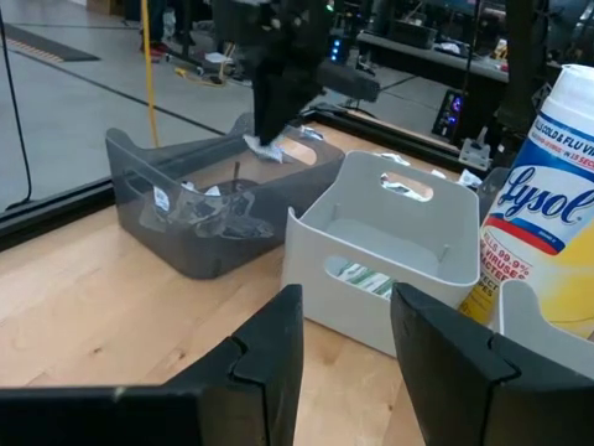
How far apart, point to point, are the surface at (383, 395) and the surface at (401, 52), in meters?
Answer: About 1.029 metres
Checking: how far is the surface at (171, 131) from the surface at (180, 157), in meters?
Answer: About 2.359 metres
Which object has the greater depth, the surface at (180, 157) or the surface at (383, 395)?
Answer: The surface at (180, 157)
